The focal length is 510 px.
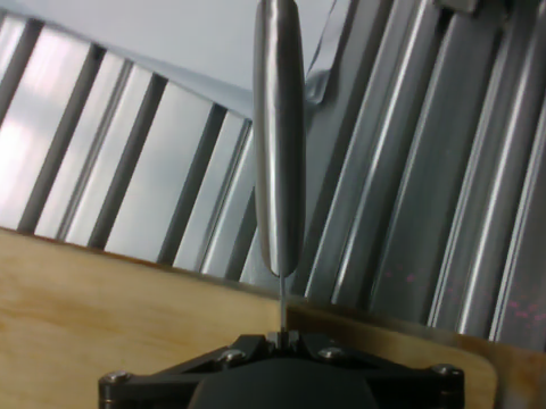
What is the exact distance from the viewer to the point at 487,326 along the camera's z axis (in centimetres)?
30.9

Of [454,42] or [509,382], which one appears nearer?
[509,382]

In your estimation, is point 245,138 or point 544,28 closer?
point 245,138

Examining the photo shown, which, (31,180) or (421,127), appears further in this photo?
(421,127)

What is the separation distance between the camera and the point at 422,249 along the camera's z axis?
31.3 centimetres

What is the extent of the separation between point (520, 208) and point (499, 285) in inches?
2.01

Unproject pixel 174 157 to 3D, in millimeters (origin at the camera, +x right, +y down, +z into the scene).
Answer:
(-59, -28, 310)

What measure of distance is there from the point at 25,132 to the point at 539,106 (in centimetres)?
32.0

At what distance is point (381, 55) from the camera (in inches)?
12.89

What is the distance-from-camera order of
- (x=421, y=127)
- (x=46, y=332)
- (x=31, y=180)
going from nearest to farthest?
(x=46, y=332)
(x=31, y=180)
(x=421, y=127)

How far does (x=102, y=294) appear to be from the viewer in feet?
0.916

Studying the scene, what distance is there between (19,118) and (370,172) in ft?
0.690

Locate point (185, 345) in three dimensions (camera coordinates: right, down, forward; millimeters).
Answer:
(-47, 76, 279)

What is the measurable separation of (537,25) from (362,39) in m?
0.121

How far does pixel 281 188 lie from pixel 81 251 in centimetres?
16.5

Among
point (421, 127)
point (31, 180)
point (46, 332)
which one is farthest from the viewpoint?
point (421, 127)

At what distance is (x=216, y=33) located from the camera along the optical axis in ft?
1.018

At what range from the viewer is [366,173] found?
31.8 centimetres

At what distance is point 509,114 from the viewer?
32.9 cm

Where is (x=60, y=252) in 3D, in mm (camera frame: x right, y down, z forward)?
(-113, 26, 280)

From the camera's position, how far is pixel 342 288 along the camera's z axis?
306 mm

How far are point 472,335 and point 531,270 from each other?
0.056 metres

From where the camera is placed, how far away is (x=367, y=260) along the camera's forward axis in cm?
31.0
